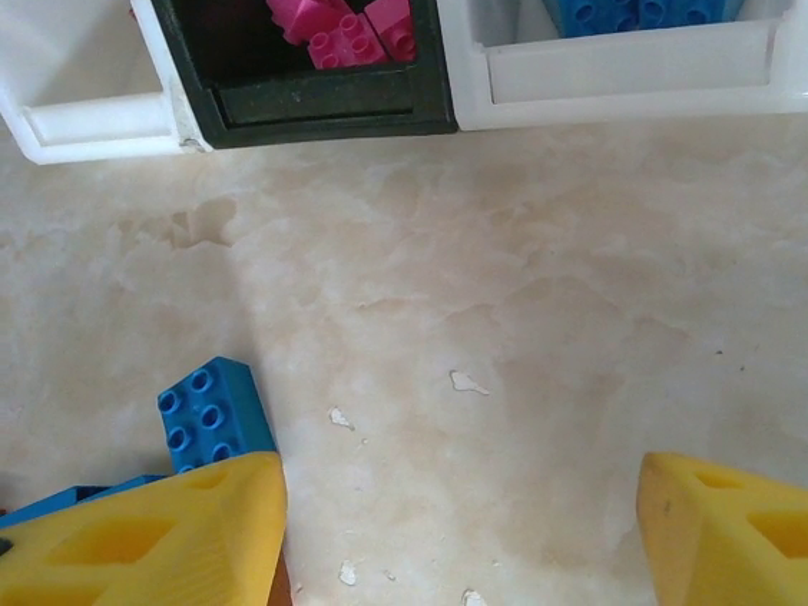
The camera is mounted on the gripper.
from the camera's view, the blue brick @ (215,420) is, relative to the white bin @ (755,65), on the left.
For the blue brick @ (215,420) versus the white bin @ (755,65) in the camera frame, the vertical direction is down.
